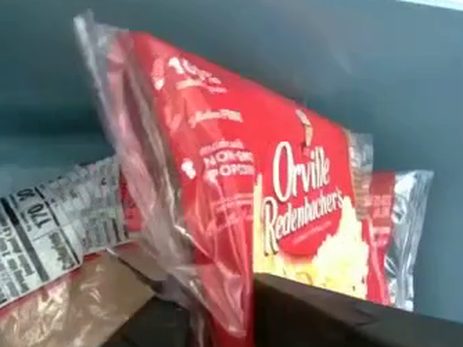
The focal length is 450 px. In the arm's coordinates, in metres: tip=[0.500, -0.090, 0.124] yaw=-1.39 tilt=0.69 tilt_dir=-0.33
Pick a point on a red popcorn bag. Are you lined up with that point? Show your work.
Red popcorn bag: pixel (286, 201)
Going straight down, the gripper lands at: (218, 297)
Error right in the image: about 0.016 m
Error up in the image: about 0.023 m
Image right, in the arm's axes = (cos(yaw), sin(yaw)) = (cos(-1.39), sin(-1.39)) = (0.180, -0.984)
Image up, in the arm's axes = (-sin(yaw), cos(yaw)) = (0.984, 0.180)
Move = error right * image right + error up * image up = 0.016 * (0.180, -0.984) + 0.023 * (0.984, 0.180) = (0.026, -0.012) m
New position = tip + move = (0.500, -0.090) + (0.026, -0.012) = (0.526, -0.102) m
Length of the move = sqrt(0.026^2 + (-0.012)^2) = 0.029 m
Lined up (within 0.02 m)? 0.029 >= 0.02, so no
